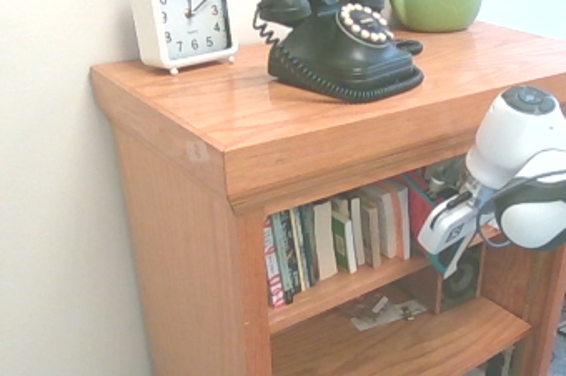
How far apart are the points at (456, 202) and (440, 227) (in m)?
0.042
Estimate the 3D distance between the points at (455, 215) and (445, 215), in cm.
1.4
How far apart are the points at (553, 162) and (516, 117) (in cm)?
7.2
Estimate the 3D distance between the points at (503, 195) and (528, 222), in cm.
4.6
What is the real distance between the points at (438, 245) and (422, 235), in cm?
2.8
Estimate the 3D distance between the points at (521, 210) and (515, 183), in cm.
3.4
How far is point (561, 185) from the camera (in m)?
0.761
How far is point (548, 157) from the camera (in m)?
0.837
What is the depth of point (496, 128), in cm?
85.2
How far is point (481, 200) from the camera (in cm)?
93.1
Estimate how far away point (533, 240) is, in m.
0.801
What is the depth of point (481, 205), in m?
0.938
